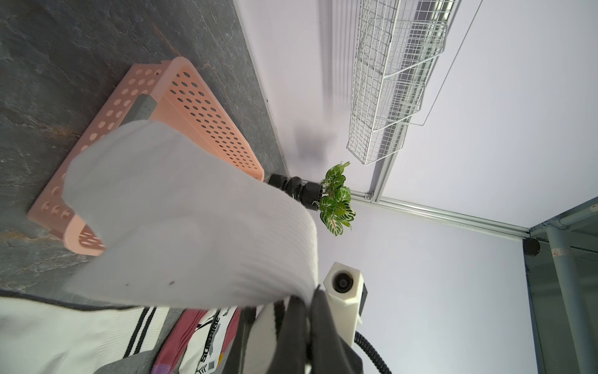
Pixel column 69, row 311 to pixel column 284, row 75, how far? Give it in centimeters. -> 56.8
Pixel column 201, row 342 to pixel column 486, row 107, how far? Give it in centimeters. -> 84.0
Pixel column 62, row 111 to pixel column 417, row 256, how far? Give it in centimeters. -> 98.1
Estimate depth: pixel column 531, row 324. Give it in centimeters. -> 69.1
